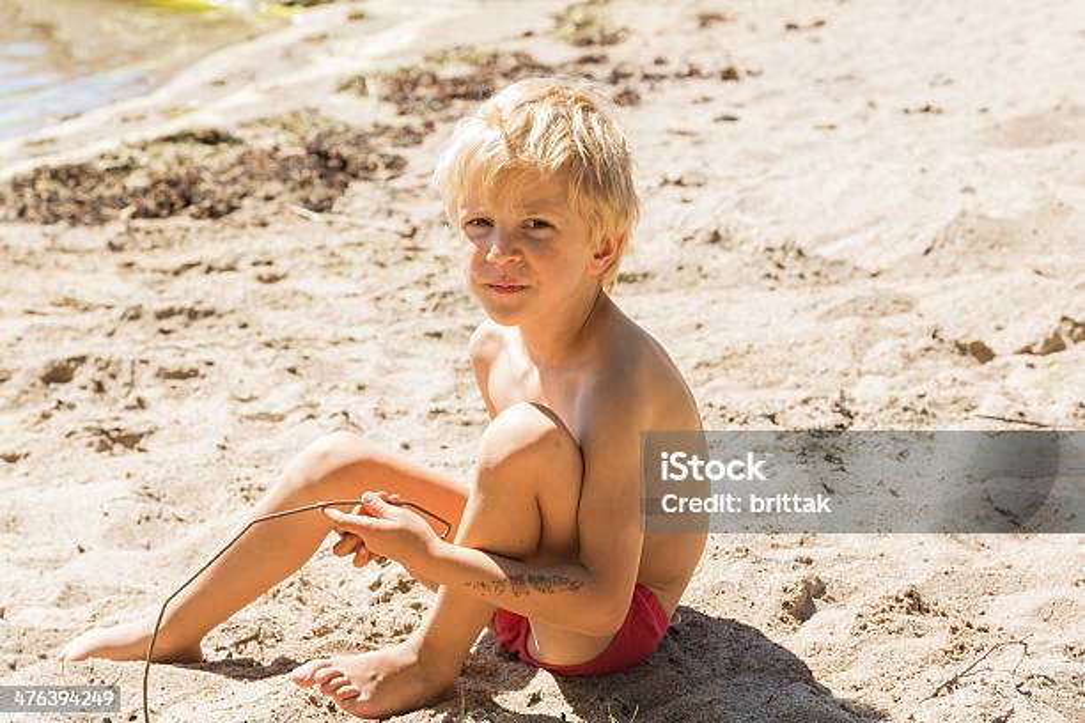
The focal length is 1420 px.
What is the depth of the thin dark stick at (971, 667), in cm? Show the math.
Endpoints: (923, 698), (1028, 648)
Physical span ≈ 21.3 cm
Apparent span = √((1028 − 923)² + (698 − 648)²) = 116 px
Depth = focal length × physical span / apparent span = 1420 × 21.3 / 116 = 260.7 cm
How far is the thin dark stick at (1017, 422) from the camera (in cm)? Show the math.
Endpoints: (974, 416), (1052, 427)
Physical span ≈ 19.6 cm
Apparent span = √((1052 − 974)² + (427 − 416)²) = 79 px
Depth = focal length × physical span / apparent span = 1420 × 19.6 / 79 = 352.3 cm
